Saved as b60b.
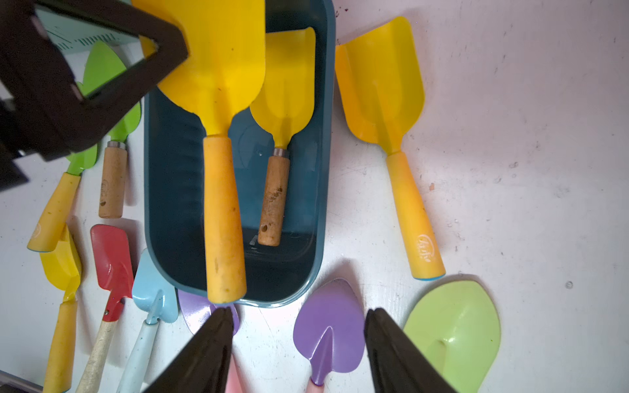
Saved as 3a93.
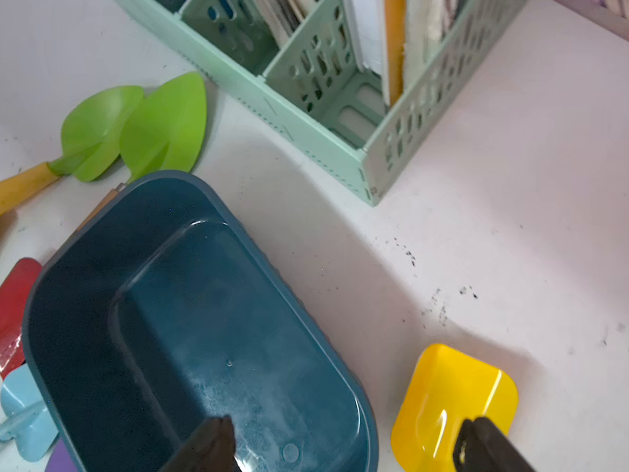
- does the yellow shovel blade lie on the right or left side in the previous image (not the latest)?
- Left
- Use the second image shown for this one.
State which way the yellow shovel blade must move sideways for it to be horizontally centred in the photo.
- Left
